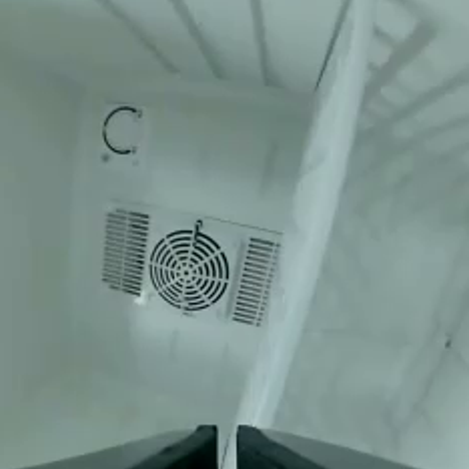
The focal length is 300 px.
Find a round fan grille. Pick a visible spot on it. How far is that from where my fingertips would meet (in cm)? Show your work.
Where the fingertips would meet: at (206, 422), depth ≈ 10.7 cm
Round fan grille: at (187, 263), depth ≈ 29.1 cm
Forward = object depth - fingertip depth = 29.1 - 10.7 = 18.4 cm
Right of the fingertips ≈ -3.0 cm
Down from the fingertips ≈ -6.9 cm
Total distance = √(forward² + right² + down²) = √(18.4² + (-3.0)² + (-6.9)²) = 19.9 cm
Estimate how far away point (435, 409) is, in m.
0.23
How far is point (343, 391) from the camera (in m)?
0.30
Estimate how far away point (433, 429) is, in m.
0.22
